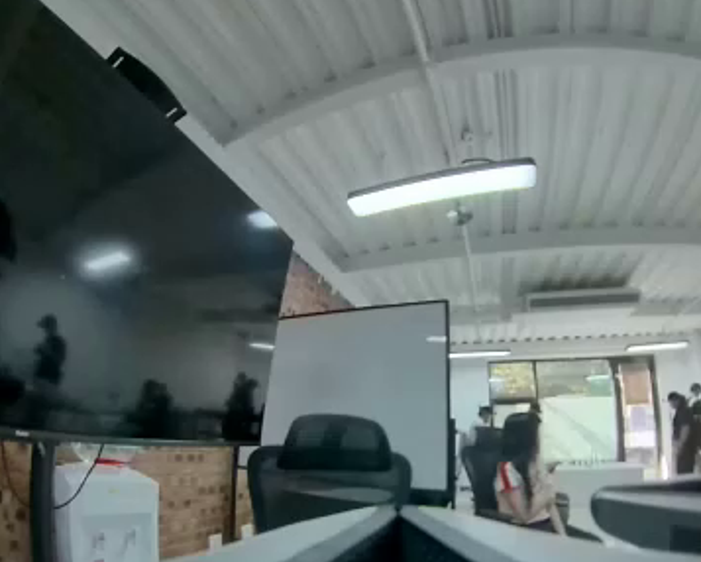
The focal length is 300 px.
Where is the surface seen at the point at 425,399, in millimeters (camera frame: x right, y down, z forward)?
(308, 483, 1123)

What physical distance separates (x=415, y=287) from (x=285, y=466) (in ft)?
10.113

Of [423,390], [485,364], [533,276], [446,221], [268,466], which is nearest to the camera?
[268,466]

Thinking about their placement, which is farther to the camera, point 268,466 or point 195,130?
point 195,130

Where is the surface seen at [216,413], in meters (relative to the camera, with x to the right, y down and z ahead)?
(-0.324, 0.296, 0.626)

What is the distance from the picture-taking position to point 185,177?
2.131 ft

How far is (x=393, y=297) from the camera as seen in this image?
3.830 metres

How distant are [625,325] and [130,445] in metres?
5.655

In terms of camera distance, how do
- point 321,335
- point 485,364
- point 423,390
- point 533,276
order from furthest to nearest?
point 485,364, point 533,276, point 321,335, point 423,390

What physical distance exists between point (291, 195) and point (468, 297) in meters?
2.493

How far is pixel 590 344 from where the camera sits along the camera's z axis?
411.1cm

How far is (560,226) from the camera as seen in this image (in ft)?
7.531

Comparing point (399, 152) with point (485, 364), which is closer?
point (399, 152)

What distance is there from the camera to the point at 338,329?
1452 millimetres

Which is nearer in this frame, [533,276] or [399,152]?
[399,152]

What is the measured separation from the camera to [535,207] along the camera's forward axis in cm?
218.6

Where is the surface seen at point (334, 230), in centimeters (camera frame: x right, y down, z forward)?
(-14.4, -46.0, 279.4)

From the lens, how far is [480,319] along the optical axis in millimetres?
3755

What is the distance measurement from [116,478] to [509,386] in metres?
5.552

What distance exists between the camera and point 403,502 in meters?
0.703

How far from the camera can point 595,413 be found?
12.475ft

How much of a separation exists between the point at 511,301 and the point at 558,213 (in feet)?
5.104

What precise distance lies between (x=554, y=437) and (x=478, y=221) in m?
4.263
